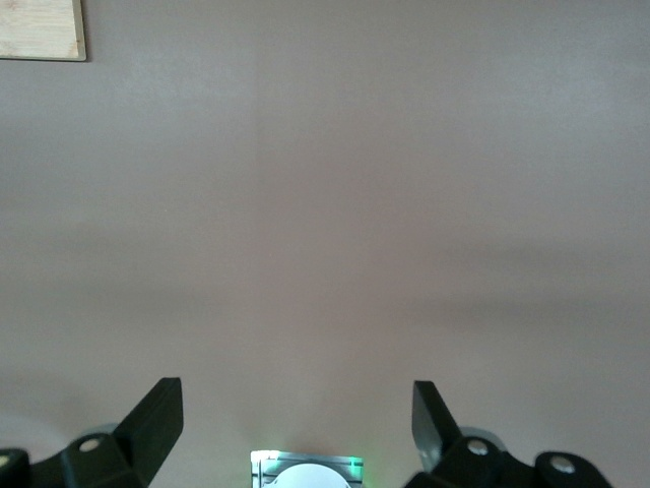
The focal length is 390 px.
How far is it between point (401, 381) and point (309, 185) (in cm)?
34.7

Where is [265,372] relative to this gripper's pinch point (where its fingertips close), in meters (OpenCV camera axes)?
(-0.091, 0.150, 0.483)

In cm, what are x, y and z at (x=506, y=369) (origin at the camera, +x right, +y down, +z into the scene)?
(28.3, 19.6, 61.9)

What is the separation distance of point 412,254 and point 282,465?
44.3 centimetres

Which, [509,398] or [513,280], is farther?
[509,398]

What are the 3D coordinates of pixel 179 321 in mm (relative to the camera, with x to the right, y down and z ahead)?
(-240, 123, 633)

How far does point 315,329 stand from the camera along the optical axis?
2.040 feet

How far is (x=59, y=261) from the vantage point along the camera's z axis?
619 mm

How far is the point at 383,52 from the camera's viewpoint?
1.686 feet

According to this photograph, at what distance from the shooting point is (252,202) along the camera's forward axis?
57.6 cm

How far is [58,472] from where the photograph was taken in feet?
0.32

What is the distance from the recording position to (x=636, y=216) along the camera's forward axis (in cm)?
54.7

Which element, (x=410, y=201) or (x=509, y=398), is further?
(x=509, y=398)

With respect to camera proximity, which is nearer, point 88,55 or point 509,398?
point 88,55

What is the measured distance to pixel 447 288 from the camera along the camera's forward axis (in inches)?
23.27

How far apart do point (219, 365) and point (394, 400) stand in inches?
11.57

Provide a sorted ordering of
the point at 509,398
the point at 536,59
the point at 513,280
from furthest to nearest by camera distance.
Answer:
the point at 509,398
the point at 513,280
the point at 536,59

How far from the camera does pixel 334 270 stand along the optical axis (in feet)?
1.95

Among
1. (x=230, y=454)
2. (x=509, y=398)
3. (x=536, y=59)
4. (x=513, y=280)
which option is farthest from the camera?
(x=230, y=454)

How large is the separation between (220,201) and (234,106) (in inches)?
5.36

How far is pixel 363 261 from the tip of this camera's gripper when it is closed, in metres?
0.43

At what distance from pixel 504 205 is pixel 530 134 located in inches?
3.96

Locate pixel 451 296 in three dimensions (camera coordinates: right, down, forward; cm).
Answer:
(18.7, 7.7, 59.4)

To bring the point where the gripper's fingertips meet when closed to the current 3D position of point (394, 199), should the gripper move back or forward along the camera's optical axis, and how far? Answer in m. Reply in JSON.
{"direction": "forward", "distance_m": 0.399}

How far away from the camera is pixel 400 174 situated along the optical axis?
0.55 meters

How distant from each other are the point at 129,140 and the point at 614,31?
663mm

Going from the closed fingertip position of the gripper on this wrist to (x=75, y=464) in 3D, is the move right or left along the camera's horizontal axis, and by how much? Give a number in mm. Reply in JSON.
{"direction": "left", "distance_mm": 53}
